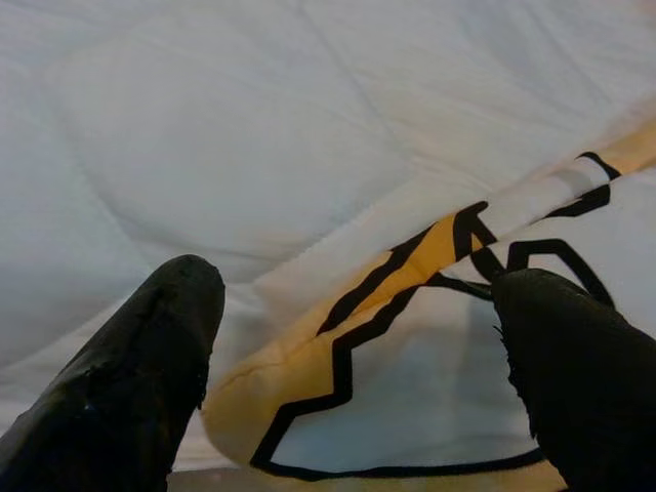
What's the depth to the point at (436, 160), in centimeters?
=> 16.8 cm
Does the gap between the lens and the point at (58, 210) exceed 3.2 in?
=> Yes
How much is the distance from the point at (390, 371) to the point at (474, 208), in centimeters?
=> 6.9 cm
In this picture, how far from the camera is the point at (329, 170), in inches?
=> 6.3 in
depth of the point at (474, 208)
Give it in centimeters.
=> 15.2 cm
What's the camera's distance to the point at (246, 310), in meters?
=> 0.146 m
